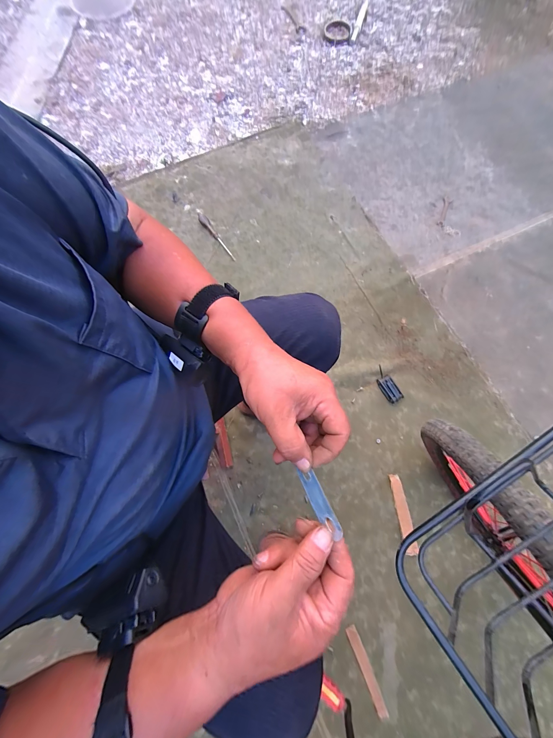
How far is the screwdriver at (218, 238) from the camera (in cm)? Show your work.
Opposite edges: (197, 214), (234, 258)
Actual span across the view ≈ 21.7 cm
Apparent span = √((234 - 197)² + (258 - 214)²) = 57 px
Focal length ≈ 270 px
Distance = focal length · actual span / apparent span = 270 · 21.7 / 57 = 102.8 cm
